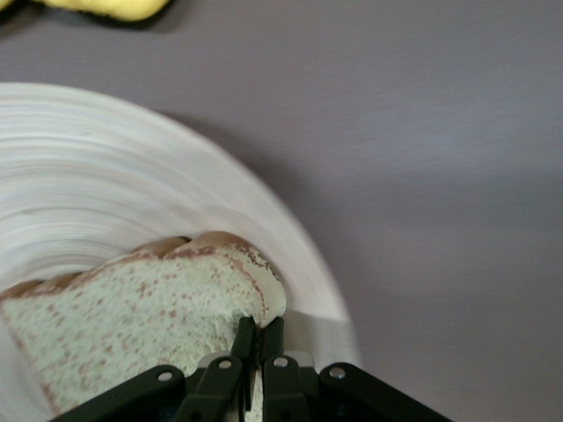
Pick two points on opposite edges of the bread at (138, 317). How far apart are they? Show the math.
Physical size ≈ 12.8 cm
Edge pixels: (24, 353), (276, 275)
Apparent size = √((276 − 24)² + (353 − 275)²) = 264 px
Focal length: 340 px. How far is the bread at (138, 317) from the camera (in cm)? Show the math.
Depth = focal length × physical size / apparent size = 340 × 12.8 / 264 = 16.5 cm
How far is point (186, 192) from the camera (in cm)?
17.1
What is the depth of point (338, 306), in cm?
19.9
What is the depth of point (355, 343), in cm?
20.6
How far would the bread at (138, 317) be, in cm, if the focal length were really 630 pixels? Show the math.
Depth = focal length × physical size / apparent size = 630 × 12.8 / 264 = 30.5 cm
